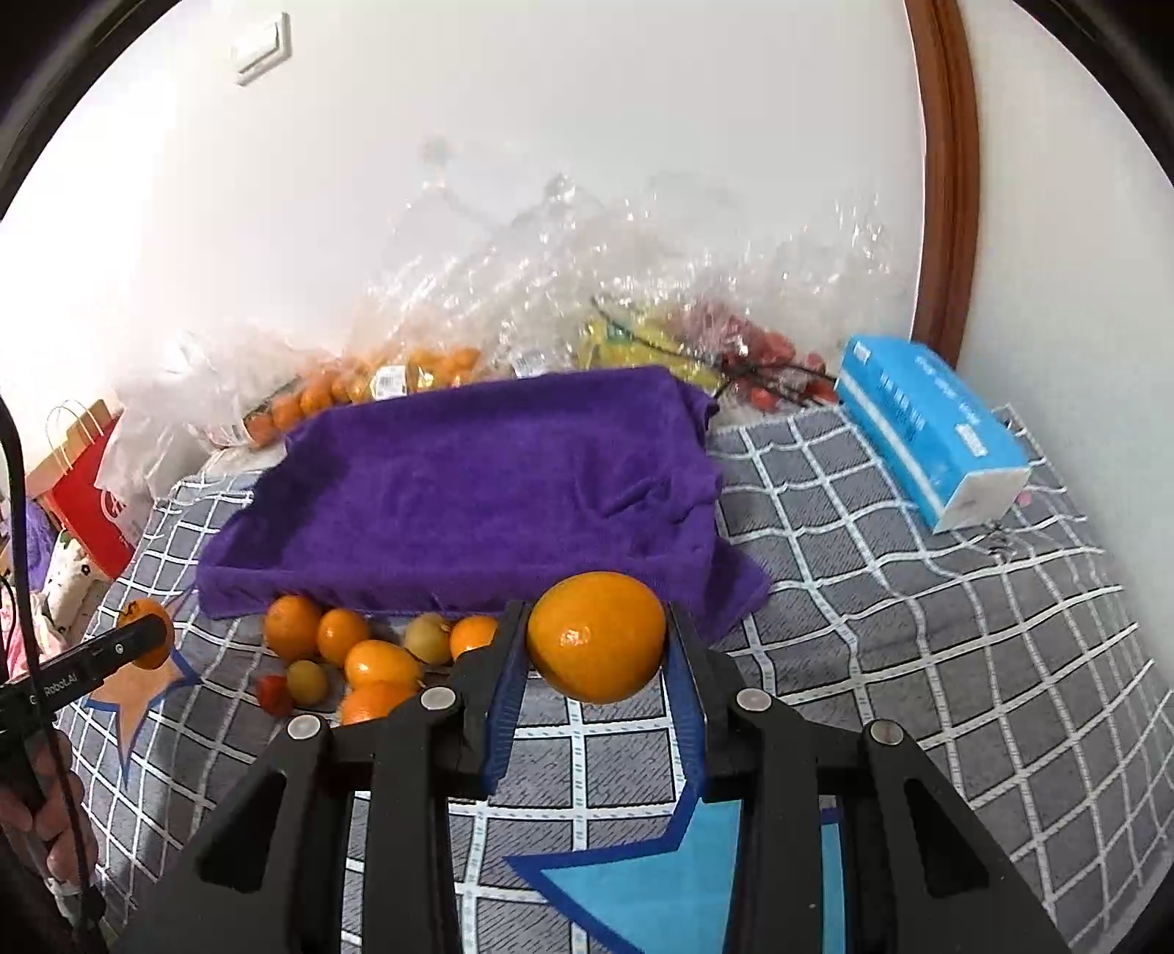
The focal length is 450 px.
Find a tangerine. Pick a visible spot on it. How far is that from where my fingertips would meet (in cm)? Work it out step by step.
Where the fingertips would meet: pixel (599, 624), depth ≈ 12.9 cm
Tangerine: pixel (596, 627), depth ≈ 10.1 cm
Forward = object depth − fingertip depth = 10.1 − 12.9 = -2.8 cm
Right of the fingertips ≈ -0.1 cm
Down from the fingertips ≈ -0.7 cm
Total distance = √(forward² + right² + down²) = √((-2.8)² + (-0.1)² + (-0.7)²) = 2.9 cm
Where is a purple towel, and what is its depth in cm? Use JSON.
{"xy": [467, 498], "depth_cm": 30.6}
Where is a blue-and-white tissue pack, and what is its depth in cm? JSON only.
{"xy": [955, 461], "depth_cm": 20.1}
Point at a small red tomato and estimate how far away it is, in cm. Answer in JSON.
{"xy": [275, 697], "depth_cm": 18.2}
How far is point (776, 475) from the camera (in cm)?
29.0
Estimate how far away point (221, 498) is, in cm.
34.2
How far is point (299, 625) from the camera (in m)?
0.208
